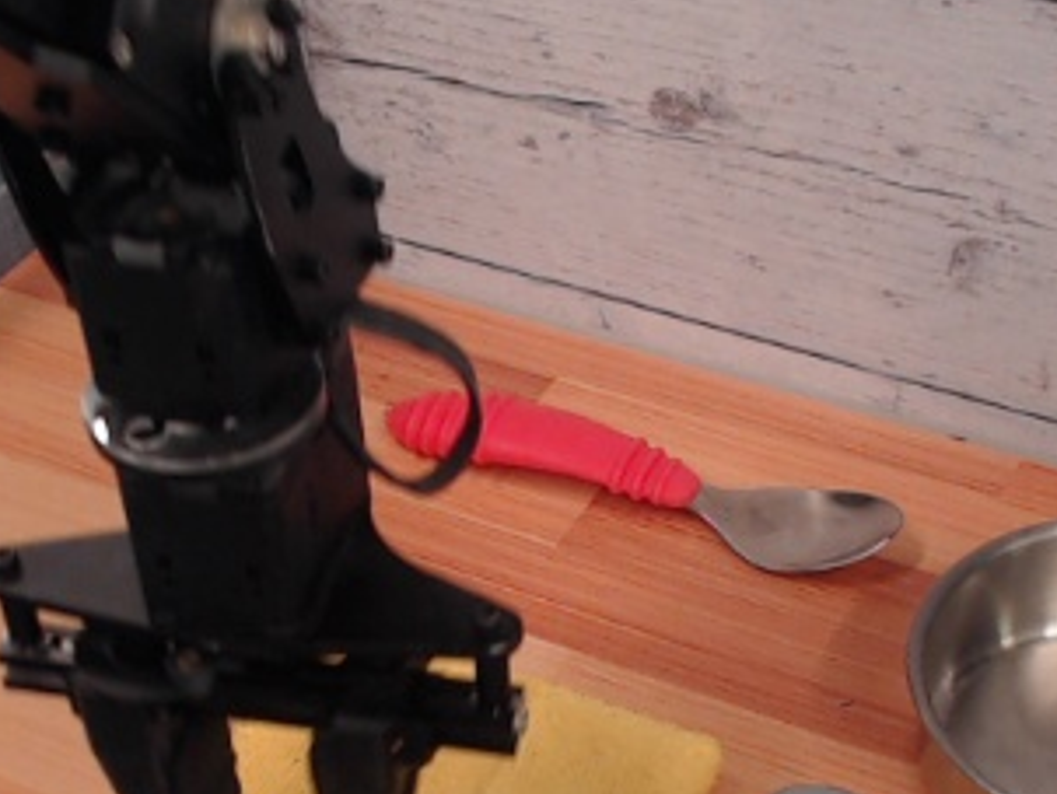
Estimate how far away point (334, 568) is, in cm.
39.1
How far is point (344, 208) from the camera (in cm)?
34.4
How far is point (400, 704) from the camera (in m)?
0.389
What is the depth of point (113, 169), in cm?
35.3
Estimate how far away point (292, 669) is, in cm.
39.8
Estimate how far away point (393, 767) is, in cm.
39.1
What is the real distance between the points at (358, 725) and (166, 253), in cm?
9.7
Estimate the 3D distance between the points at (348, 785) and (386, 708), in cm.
1.9
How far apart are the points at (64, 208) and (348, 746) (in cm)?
10.7
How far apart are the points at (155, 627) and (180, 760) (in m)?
0.043
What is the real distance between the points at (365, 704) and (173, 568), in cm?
4.3
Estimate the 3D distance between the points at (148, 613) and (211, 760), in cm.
6.0
